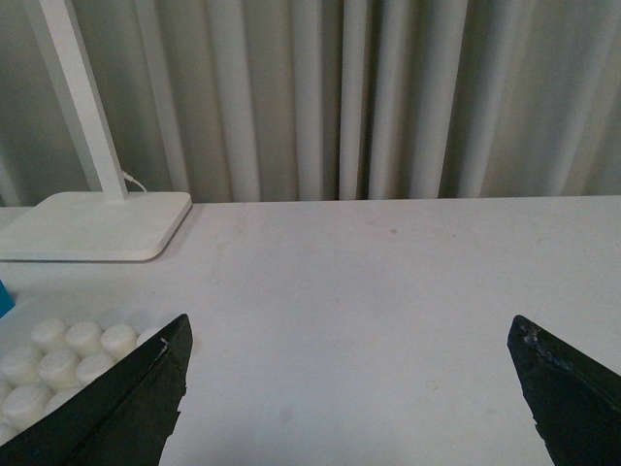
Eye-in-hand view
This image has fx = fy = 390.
Camera distance of the spot at pixel (x=211, y=349)? Round it. Reply in plain English.
The spot at pixel (x=211, y=349) appears at a camera distance of 32 cm.

Which is closer to the camera if you compare the spot at pixel (x=338, y=138) and the spot at pixel (x=599, y=314)? Reply in plain English.
In the depth comparison of the spot at pixel (x=338, y=138) and the spot at pixel (x=599, y=314), the closer one is the spot at pixel (x=599, y=314).

Which is the more distant of the spot at pixel (x=176, y=247) and the spot at pixel (x=345, y=190)? Reply in plain English.
Out of the spot at pixel (x=176, y=247) and the spot at pixel (x=345, y=190), the one further from the camera is the spot at pixel (x=345, y=190).

Work out how far the spot at pixel (x=574, y=152) is from the camera's viewpoint. Round it. Reply in plain English.
As far as I can tell, the spot at pixel (x=574, y=152) is 55 cm from the camera.

Distance from the spot at pixel (x=345, y=190) to the spot at pixel (x=574, y=152)? Round it. Reply in plain English.
The distance separating the spot at pixel (x=574, y=152) and the spot at pixel (x=345, y=190) is roughly 33 cm.

Calculate the distance from the spot at pixel (x=176, y=247) to the spot at pixel (x=459, y=370). Round it. Reply in plain English.
The spot at pixel (x=176, y=247) and the spot at pixel (x=459, y=370) sit about 33 cm from each other.

Compute the depth of the spot at pixel (x=459, y=370) in camera coordinates. Round it. Reply in plain English.
The camera sees the spot at pixel (x=459, y=370) at a depth of 30 cm.

